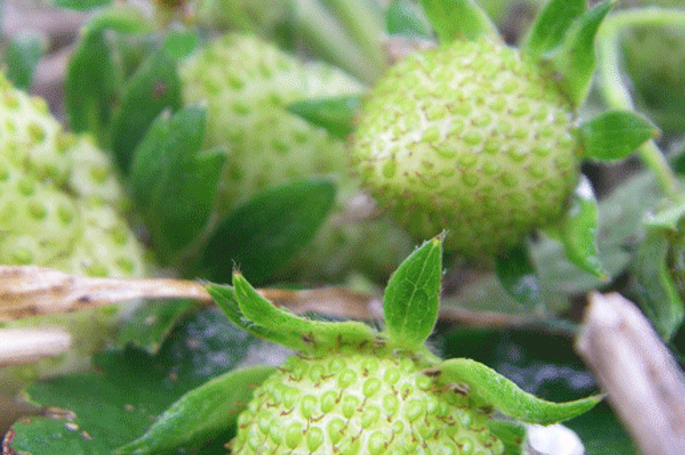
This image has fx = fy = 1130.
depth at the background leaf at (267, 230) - 4.4 inches
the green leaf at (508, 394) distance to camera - 3.3 inches
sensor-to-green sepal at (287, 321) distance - 3.4 inches
